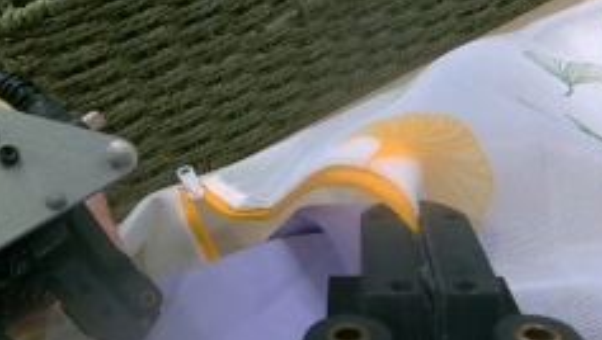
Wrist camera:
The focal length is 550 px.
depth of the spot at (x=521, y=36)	36.1 cm
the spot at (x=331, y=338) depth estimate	7.0 cm
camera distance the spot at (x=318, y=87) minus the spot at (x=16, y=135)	20.2 cm
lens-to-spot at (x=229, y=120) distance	32.3 cm
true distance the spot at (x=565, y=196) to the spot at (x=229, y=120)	18.4 cm
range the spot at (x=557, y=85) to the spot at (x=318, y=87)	14.1 cm
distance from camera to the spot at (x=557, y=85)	31.4 cm
